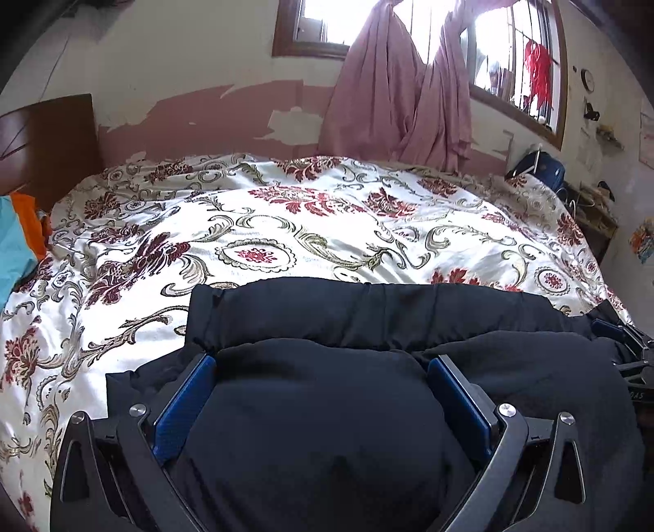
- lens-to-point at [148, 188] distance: 605 millimeters
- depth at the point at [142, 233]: 405 millimeters
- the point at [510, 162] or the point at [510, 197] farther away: The point at [510, 162]
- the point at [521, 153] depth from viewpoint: 952 millimeters
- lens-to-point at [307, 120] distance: 862 millimeters
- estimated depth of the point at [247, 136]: 874 millimeters
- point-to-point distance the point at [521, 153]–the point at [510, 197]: 461 millimeters
